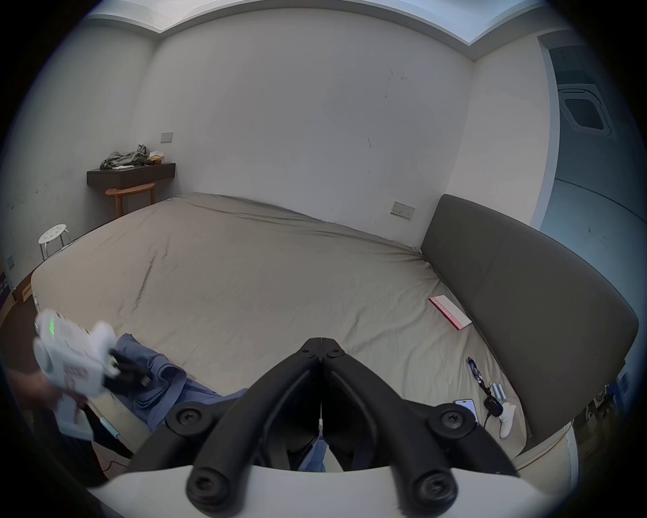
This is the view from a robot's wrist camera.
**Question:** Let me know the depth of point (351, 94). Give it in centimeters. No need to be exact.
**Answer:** ~100 centimeters

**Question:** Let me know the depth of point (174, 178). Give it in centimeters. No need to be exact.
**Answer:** ~133 centimeters

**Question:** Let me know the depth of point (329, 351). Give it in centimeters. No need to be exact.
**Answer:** ~9 centimeters

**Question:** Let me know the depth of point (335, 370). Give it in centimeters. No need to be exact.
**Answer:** ~8 centimeters

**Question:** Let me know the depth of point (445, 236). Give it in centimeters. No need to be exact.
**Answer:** ~109 centimeters

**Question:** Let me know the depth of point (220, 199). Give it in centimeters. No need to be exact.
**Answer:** ~131 centimeters

